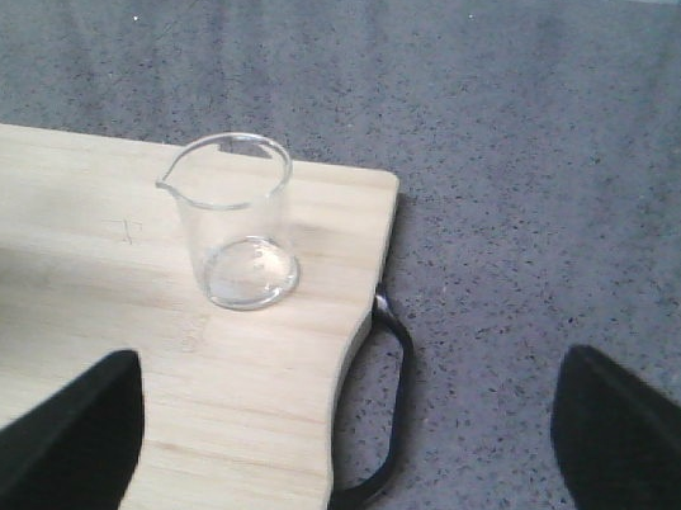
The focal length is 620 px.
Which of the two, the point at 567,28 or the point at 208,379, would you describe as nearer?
the point at 208,379

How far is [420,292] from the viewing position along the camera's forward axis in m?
0.302

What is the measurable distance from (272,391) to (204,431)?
28 millimetres

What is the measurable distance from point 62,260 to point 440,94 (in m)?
0.275

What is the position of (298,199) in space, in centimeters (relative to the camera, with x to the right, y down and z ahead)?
(-2.2, -2.9, 32.7)

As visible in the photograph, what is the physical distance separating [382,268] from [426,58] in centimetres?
24.7

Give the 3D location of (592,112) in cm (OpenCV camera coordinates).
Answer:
(17.4, -9.9, 42.2)

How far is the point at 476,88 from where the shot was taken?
17.59 inches

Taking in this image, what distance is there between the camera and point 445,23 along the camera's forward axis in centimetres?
52.7

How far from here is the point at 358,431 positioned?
0.249m

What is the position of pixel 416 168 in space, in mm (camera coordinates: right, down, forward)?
(47, -53, 376)

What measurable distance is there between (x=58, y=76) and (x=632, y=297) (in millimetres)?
410

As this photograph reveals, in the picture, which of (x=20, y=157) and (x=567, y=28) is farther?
(x=567, y=28)

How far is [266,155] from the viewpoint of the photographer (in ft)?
0.865

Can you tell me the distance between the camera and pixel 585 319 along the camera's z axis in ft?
0.949

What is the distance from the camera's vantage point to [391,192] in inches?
12.99

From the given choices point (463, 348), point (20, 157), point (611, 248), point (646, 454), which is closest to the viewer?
point (646, 454)

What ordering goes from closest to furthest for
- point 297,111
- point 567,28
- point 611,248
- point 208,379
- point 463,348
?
point 208,379 < point 463,348 < point 611,248 < point 297,111 < point 567,28

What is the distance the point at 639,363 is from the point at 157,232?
0.232 metres

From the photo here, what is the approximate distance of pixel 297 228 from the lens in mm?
311

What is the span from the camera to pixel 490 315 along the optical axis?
292 mm

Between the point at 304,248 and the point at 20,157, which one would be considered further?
the point at 20,157

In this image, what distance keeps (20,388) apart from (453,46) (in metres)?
0.396
